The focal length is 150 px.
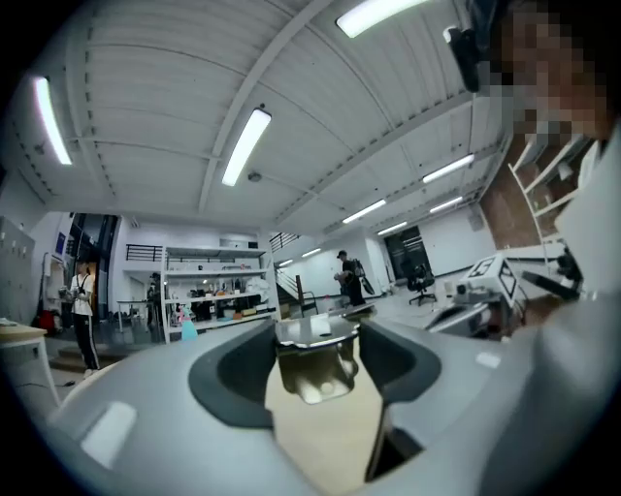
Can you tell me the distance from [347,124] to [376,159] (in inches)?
39.35

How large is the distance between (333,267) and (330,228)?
64.57 inches

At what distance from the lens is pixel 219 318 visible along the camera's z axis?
2.05 metres

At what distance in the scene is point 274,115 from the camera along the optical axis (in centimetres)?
131.3

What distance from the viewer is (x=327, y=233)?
16.376ft

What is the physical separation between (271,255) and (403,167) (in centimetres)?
334.9

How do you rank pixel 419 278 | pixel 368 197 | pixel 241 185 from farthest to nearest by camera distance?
pixel 368 197, pixel 419 278, pixel 241 185

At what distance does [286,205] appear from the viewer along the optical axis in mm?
3332

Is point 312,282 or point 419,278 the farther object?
point 312,282

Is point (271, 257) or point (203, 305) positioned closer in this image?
point (271, 257)

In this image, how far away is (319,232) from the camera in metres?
5.05

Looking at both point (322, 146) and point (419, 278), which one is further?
point (419, 278)

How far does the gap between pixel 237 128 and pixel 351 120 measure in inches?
56.74

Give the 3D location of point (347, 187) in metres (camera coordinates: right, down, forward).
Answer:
(0.775, -1.352, 3.064)

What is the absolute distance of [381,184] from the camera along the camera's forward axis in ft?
10.30

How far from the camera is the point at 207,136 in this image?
127.2 centimetres

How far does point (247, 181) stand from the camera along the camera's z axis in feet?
7.48

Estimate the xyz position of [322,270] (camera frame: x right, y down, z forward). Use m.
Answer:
(0.393, 0.919, 5.845)

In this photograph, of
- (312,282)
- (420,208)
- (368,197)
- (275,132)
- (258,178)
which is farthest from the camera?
(312,282)

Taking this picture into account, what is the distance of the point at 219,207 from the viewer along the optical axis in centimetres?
273.1

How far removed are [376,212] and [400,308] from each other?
3.06 m

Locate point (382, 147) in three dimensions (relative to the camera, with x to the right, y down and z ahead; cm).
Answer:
(107.1, -154.6, 186.2)

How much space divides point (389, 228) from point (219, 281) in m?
6.92
